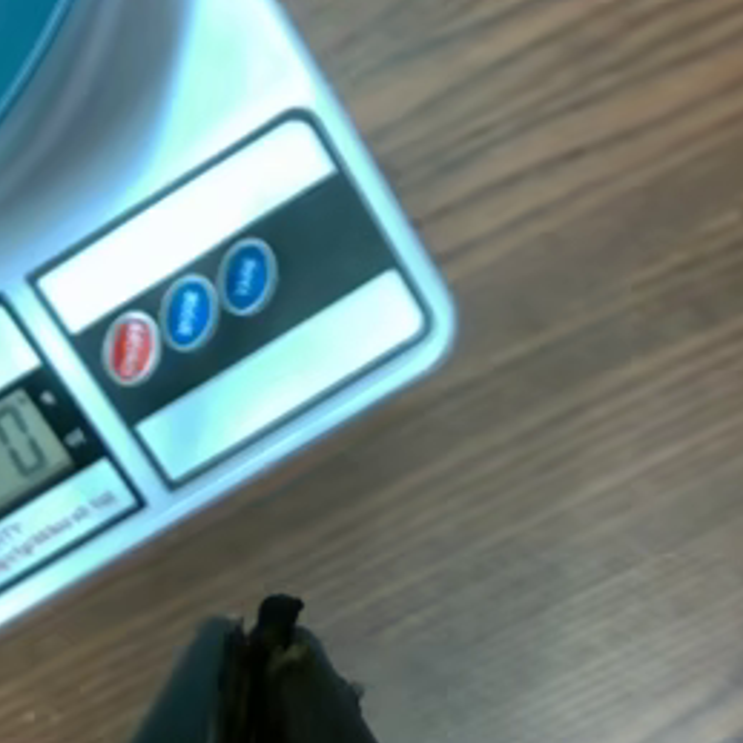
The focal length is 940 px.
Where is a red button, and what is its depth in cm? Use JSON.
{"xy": [133, 348], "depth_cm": 19.6}
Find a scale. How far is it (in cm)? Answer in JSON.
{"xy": [159, 296], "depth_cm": 19.4}
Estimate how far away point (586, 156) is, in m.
0.208
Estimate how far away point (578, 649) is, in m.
0.219
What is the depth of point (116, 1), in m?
0.179
